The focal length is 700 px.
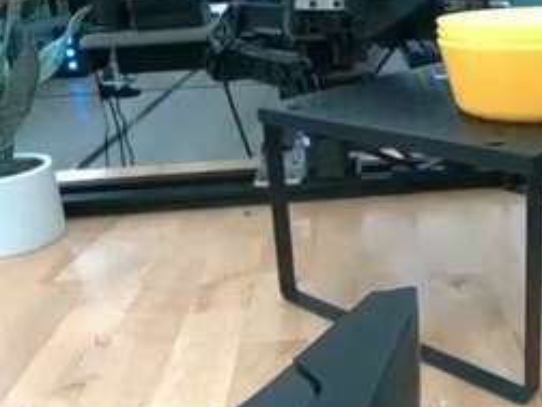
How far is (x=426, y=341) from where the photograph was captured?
46.9cm

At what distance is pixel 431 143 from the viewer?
1.264 feet

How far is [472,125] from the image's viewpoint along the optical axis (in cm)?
39.8

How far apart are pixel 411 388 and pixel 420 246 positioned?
0.535 metres

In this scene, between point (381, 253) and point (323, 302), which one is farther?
point (381, 253)

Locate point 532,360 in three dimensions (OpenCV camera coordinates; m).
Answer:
(0.150, 0.091, 0.384)

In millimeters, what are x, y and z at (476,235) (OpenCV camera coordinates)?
(188, 30, 618)

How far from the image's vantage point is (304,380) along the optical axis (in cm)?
7.3

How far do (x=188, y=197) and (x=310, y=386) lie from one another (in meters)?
0.708

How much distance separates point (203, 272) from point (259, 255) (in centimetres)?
5.2

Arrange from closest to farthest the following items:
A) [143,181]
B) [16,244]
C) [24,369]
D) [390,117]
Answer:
[390,117] → [24,369] → [16,244] → [143,181]

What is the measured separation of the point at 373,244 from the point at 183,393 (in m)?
0.241

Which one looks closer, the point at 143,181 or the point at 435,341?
the point at 435,341

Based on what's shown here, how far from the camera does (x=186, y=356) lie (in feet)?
1.635

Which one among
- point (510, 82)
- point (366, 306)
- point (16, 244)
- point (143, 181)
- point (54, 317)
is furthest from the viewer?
point (143, 181)

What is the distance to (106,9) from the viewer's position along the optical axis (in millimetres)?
1164

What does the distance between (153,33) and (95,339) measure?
2.342ft

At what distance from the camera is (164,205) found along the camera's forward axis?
77.7 centimetres

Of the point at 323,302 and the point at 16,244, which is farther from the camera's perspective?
the point at 16,244

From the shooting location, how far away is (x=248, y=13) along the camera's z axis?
86.4 cm

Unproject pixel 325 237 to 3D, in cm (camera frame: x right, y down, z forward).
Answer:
(5.3, 3.2, 65.6)

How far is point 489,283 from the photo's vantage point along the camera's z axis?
0.531m

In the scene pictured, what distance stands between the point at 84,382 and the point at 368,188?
1.221 ft
